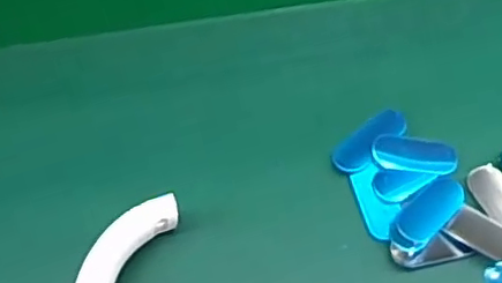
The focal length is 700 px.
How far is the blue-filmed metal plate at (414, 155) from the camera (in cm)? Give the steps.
Edge pixels: (371, 150), (457, 160)
True size: about 5.8 cm
Apparent size = sqrt((457 - 371)^2 + (160 - 150)^2) = 87 px
Distance from the camera = focal length * true size / apparent size = 700 * 5.8 / 87 = 46.7 cm
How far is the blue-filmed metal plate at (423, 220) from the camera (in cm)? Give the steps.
Edge pixels: (391, 245), (456, 180)
True size: about 6.0 cm
Apparent size = sqrt((456 - 391)^2 + (245 - 180)^2) = 92 px
Distance from the camera = focal length * true size / apparent size = 700 * 6.0 / 92 = 45.7 cm
